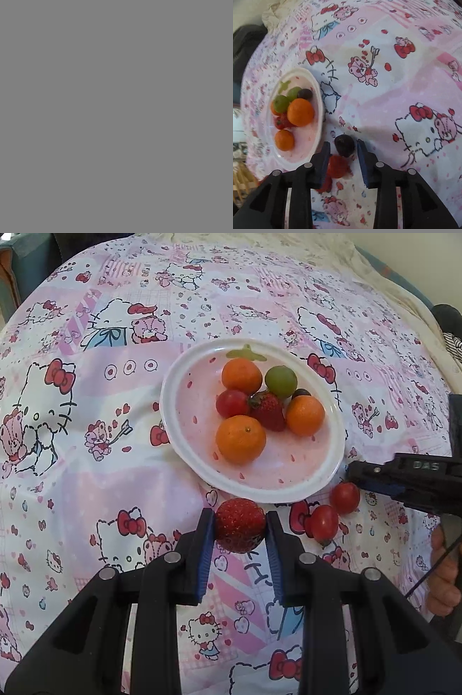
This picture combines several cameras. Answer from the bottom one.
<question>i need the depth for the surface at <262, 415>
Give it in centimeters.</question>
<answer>It's roughly 20.9 centimeters from the lens.</answer>
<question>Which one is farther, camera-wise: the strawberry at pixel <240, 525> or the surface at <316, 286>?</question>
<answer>The surface at <316, 286> is further.</answer>
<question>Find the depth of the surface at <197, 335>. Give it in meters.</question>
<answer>Approximately 0.234 meters.</answer>
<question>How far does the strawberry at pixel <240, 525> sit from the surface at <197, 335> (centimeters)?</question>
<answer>They're about 23.1 centimeters apart.</answer>
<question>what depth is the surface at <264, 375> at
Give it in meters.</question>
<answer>Estimated at 0.249 meters.</answer>
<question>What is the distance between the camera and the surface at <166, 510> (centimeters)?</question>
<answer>That's 16.0 centimeters.</answer>
